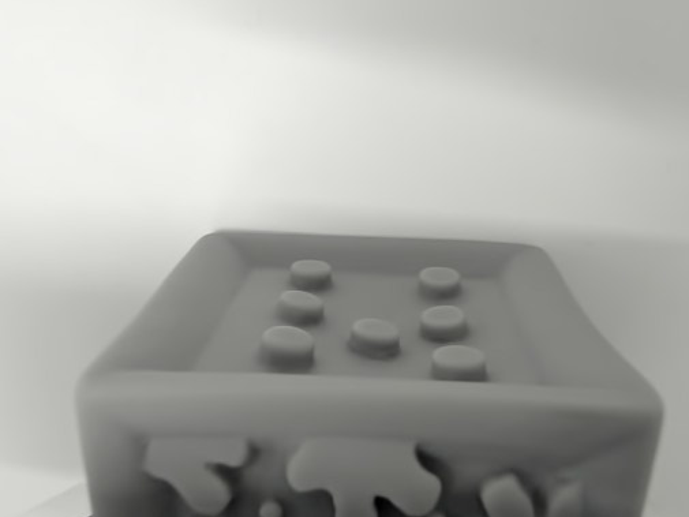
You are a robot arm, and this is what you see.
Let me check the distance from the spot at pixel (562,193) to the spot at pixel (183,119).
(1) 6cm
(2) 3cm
(1) 6cm
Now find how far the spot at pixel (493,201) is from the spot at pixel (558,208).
1cm.
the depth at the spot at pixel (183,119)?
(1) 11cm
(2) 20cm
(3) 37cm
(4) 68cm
(1) 11cm
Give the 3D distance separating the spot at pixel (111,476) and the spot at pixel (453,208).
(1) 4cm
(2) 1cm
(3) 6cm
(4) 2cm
(3) 6cm
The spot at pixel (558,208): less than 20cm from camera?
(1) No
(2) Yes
(2) Yes
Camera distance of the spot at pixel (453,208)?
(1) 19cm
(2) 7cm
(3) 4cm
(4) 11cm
(4) 11cm
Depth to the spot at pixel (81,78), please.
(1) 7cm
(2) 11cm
(2) 11cm
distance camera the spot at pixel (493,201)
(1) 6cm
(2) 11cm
(2) 11cm
